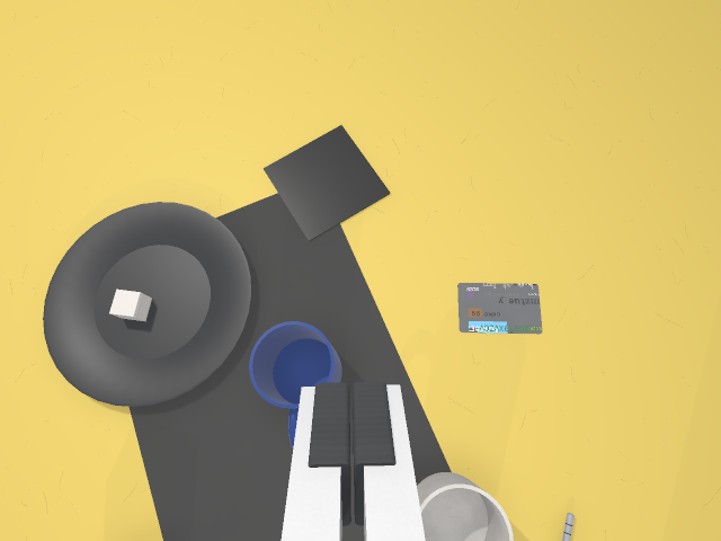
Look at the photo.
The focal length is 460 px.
Operator: At what distance from the camera does the tile at x=326, y=182 appear?
Robot: 54.0 cm
Operator: Estimate the distance from the camera to the plate at x=180, y=313.
Robot: 49.8 cm
Operator: what is distance between the cube at x=131, y=304 and the tile at x=326, y=182
Robot: 24.9 cm
Operator: How far is the spot at x=148, y=512 from where the picture was taken?
Robot: 44.5 cm
Operator: What distance separates the card at x=499, y=308 from the camera?
Robot: 49.0 cm
Operator: Measure the plate at x=180, y=313 to the mug at x=292, y=365, straight line.
Robot: 13.6 cm
Operator: Estimate how far from the lens the cube at x=131, y=304 is.
Robot: 47.6 cm
